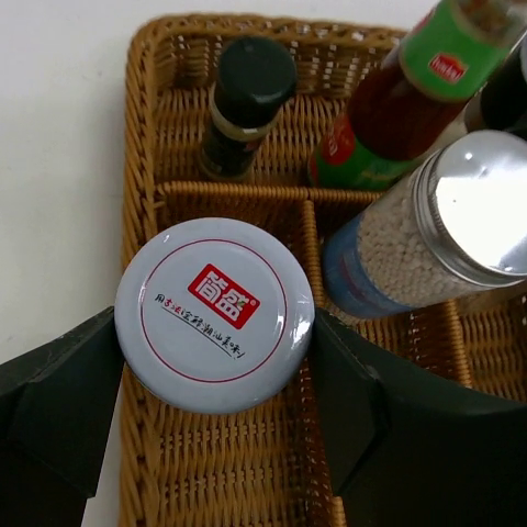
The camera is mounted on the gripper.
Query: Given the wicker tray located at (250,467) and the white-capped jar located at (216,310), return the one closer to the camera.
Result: white-capped jar
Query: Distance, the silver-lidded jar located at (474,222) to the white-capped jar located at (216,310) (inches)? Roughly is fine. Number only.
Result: 4
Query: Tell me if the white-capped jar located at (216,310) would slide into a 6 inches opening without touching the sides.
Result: Yes.
